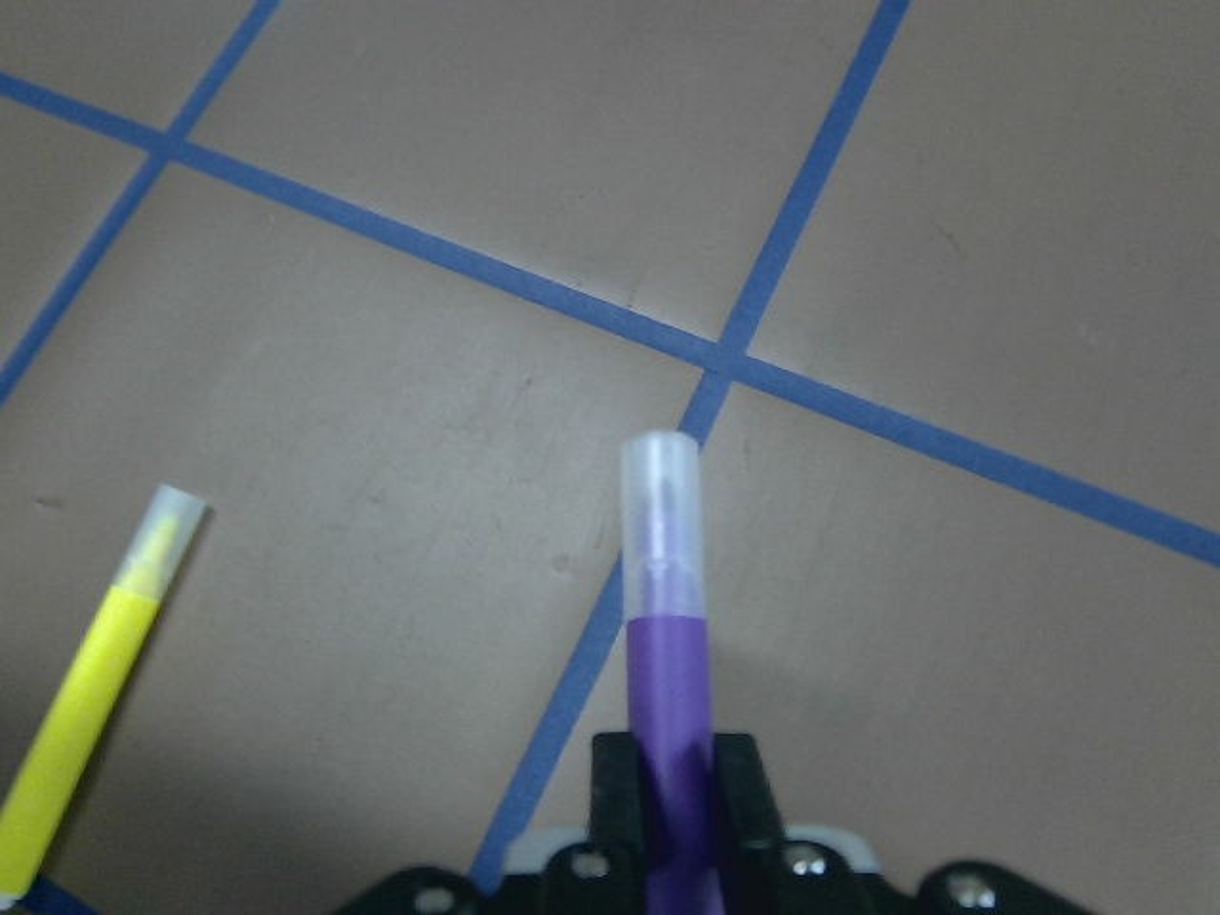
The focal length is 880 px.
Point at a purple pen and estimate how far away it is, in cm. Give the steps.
Position in the image: (662, 532)
Edge pixels: (629, 675), (707, 671)
Apparent size = sqrt((707 - 629)^2 + (675 - 671)^2) = 78 px
Real size ≈ 1.4 cm
Depth = focal length * real size / apparent size = 880 * 1.4 / 78 = 15.8 cm
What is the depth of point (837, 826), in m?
0.24
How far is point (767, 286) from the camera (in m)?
0.30
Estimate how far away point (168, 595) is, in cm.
28.8
